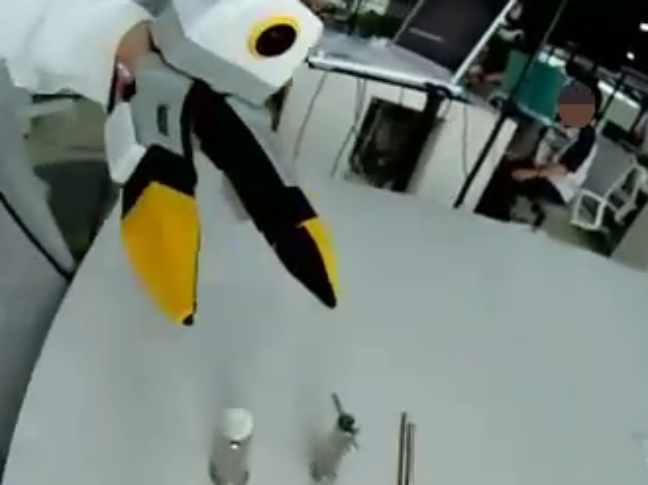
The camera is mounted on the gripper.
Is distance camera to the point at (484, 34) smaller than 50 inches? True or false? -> true
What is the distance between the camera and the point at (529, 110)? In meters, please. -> 1.677 meters.
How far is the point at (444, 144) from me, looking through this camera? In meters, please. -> Maybe 2.108 meters.
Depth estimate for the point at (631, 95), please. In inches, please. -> 153.4 inches.
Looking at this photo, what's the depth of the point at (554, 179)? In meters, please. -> Close to 2.123 meters.
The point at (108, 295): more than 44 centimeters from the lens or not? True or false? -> false
